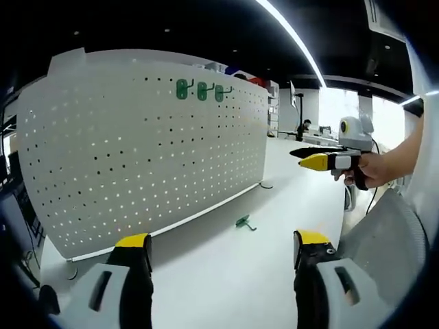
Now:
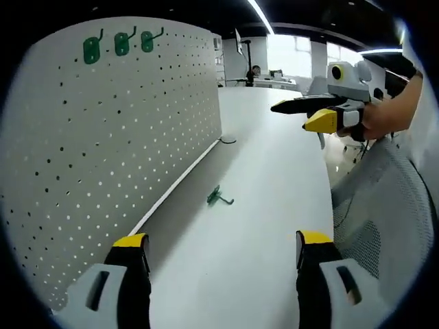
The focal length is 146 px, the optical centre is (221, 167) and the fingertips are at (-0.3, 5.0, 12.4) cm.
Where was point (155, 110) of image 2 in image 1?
[216, 146]
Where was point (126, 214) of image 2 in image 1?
[161, 215]
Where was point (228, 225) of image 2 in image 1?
[246, 244]
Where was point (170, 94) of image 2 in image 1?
[229, 137]
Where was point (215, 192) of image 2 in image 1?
[244, 219]
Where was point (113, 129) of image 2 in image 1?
[175, 151]
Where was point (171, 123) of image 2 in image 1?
[225, 159]
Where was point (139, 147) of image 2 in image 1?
[193, 171]
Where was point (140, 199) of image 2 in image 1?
[177, 209]
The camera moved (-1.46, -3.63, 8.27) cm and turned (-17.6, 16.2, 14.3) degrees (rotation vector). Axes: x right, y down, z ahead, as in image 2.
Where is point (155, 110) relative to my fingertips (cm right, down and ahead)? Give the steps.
In image 1: (216, 146)
Lens distortion: too large to triangulate
Depth by eye ~ 22.8 cm
Right of the camera ~ -11.9 cm
Down from the camera ~ -10.4 cm
From the fingertips = (right, down, depth) - fingertips = (-11.9, -10.4, 22.8) - (-0.3, 5.0, 12.4) = (-11.6, -15.4, 10.4) cm
Would closing now pinch that exact spot? no
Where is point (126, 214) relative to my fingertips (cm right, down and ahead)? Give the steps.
In image 1: (161, 215)
Lens distortion: too large to triangulate
Depth by eye ~ 21.0 cm
Right of the camera ~ -17.0 cm
Down from the camera ~ 8.5 cm
From the fingertips = (right, down, depth) - fingertips = (-17.0, 8.5, 21.0) - (-0.3, 5.0, 12.4) = (-16.7, 3.5, 8.6) cm
Would closing now pinch that exact spot? no
